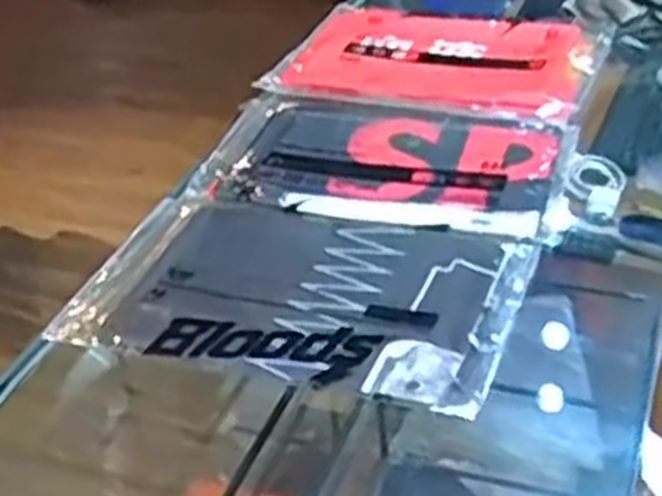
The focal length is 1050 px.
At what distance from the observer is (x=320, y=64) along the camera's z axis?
106.8 centimetres

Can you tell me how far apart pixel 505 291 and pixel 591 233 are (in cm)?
79.8

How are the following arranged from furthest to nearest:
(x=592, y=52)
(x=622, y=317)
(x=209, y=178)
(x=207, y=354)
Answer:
(x=622, y=317), (x=592, y=52), (x=209, y=178), (x=207, y=354)

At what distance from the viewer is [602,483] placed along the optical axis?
1.57 meters

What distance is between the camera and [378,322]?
0.70 m

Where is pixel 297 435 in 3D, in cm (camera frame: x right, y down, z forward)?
(-4.9, 27.6, 152.2)

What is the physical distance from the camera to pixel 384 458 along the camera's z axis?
153.7 cm

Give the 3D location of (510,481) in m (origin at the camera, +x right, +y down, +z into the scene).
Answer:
(0.276, 0.359, 1.585)

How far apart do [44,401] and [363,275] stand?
1.79 m

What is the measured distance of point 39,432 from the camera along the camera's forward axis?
7.782ft

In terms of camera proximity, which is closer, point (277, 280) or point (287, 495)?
point (277, 280)

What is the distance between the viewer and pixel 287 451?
1.52 metres

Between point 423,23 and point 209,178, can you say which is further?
point 423,23

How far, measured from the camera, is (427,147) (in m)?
0.91

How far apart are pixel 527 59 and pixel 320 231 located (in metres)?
0.36

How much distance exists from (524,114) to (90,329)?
44.8cm

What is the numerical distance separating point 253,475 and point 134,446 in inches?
26.05

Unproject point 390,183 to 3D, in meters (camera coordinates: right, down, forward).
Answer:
(0.048, -0.052, 0.860)

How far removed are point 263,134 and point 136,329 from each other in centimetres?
27.4

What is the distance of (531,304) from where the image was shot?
4.996 ft

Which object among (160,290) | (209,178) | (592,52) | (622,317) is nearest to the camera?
(160,290)

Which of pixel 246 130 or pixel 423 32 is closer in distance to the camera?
pixel 246 130

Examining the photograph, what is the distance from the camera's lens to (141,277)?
763 millimetres
